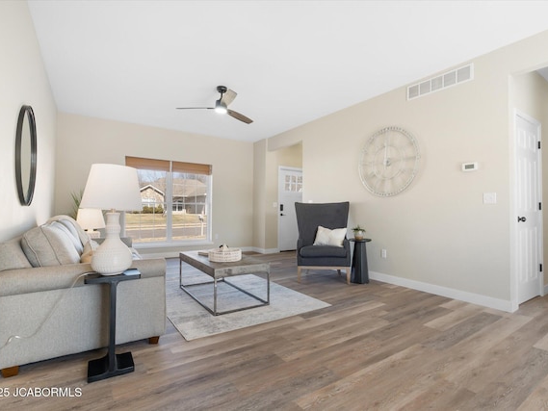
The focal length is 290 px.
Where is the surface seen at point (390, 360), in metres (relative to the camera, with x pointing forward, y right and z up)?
(1.93, 0.78, -1.04)

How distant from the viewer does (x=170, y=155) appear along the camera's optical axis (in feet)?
20.0

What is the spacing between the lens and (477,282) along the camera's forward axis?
10.0 feet

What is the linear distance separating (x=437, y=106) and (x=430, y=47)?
0.76m

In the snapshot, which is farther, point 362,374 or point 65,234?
point 65,234

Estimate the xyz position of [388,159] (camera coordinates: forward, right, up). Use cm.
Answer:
(396, 158, 64)

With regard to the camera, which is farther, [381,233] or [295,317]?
[381,233]

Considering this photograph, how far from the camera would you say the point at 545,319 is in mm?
2623

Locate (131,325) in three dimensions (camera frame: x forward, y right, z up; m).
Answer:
(2.06, -0.99, -0.84)

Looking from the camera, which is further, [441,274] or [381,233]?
[381,233]

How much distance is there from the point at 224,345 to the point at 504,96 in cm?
350

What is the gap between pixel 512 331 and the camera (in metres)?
2.36

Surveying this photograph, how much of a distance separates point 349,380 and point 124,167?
6.30ft

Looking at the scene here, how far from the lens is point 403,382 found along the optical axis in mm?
1683

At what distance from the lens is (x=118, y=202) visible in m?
1.87

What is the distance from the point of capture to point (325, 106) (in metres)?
4.63

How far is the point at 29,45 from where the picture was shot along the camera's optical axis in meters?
2.58

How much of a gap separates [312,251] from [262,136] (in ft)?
11.3

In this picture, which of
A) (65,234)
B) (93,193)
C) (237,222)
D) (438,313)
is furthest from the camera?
(237,222)

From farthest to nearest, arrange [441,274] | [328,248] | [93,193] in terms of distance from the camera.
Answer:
[328,248]
[441,274]
[93,193]

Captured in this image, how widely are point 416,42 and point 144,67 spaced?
300 centimetres

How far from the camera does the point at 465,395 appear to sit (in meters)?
1.57

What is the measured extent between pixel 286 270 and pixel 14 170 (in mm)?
3560
